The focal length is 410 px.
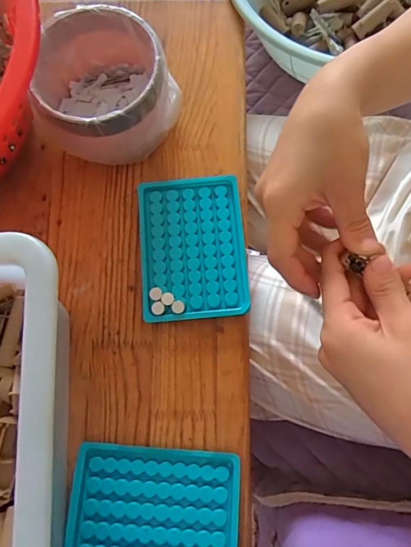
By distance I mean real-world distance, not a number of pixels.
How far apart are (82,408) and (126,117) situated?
25.0 cm

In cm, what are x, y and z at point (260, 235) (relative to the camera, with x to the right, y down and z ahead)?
(6.0, -4.2, 44.2)

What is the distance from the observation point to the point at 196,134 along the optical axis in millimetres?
411

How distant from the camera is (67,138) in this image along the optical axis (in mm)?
352

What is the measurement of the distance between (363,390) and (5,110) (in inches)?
11.95

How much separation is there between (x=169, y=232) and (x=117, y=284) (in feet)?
0.23

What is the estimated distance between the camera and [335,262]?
252 mm

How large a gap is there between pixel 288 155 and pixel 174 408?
23.5 centimetres

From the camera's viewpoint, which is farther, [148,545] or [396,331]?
[148,545]

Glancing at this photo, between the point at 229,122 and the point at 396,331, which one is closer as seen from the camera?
the point at 396,331

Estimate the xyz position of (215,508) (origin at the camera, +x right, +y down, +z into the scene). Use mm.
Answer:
(8, 186, 340)

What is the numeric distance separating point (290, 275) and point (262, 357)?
152 millimetres

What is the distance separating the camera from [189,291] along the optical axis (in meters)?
0.37

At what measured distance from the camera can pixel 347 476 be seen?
0.44m

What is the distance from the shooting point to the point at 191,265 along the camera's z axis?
0.38 meters

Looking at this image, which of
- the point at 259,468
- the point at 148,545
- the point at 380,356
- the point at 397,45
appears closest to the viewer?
the point at 380,356

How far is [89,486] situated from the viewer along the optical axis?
34.7 cm

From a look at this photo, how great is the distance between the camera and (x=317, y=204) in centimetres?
24.5

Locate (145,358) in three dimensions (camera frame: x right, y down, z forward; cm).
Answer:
(-5.3, 7.5, 37.0)

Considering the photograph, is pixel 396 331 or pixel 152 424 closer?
pixel 396 331

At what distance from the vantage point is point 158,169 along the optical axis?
404 mm

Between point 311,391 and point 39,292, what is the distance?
0.25 metres

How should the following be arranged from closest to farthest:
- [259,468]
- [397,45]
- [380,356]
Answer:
[380,356] < [397,45] < [259,468]
